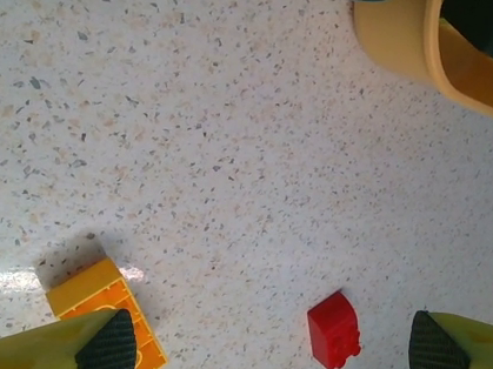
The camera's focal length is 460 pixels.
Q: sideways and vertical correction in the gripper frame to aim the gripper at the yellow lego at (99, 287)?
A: 7.6 cm left and 6.6 cm down.
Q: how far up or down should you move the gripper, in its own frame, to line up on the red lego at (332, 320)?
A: 17.5 cm down.
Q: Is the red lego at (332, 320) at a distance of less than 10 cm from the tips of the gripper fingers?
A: No.
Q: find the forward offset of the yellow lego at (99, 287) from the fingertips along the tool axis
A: 8.5 cm.
